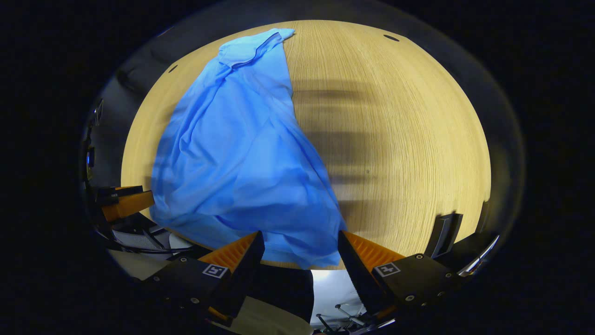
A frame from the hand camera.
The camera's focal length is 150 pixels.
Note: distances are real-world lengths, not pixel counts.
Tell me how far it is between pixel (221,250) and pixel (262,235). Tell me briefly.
Close to 5.6 cm.
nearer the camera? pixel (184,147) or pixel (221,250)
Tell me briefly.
Looks like pixel (221,250).
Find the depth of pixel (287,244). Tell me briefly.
14.7 cm from the camera.
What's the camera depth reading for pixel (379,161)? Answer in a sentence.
The depth is 14.9 cm.
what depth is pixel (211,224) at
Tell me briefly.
16.5 cm or so.
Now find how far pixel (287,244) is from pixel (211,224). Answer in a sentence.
That's roughly 10.7 cm.
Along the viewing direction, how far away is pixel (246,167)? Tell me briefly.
Looks like 16.1 cm.
